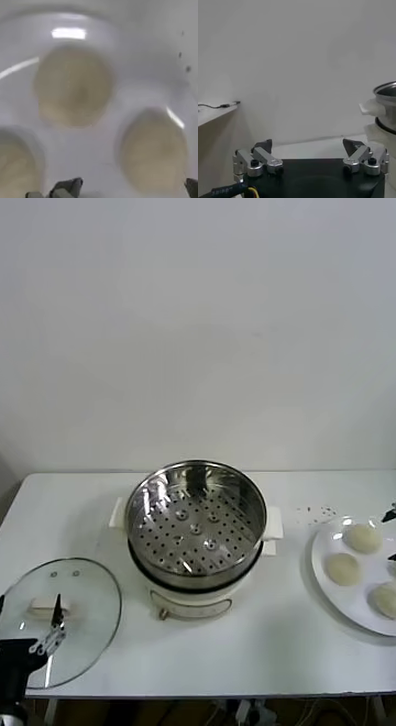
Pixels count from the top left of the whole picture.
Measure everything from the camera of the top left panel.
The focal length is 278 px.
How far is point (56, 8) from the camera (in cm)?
31.5
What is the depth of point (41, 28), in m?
0.285
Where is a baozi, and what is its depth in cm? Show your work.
Pixel: (153, 151)
Endpoints: (153, 109), (153, 193)
Size in the image = 193 - 109 = 84 px
Actual size ≈ 10.0 cm
Depth = focal length × actual size / size in the image = 278 × 10.0 / 84 = 33.1 cm
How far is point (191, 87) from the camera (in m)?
0.369
